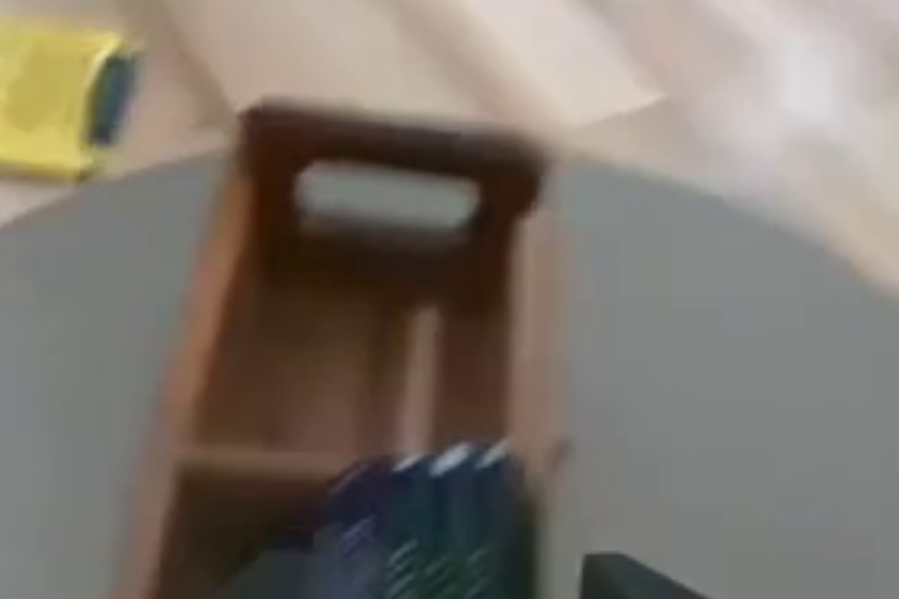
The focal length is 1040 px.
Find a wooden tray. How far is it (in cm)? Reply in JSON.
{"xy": [369, 318], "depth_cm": 27.0}
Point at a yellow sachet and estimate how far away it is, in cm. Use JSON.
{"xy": [4, 97], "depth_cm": 31.5}
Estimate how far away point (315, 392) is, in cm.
25.8
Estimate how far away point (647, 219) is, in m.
0.310
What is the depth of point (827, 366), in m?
0.284
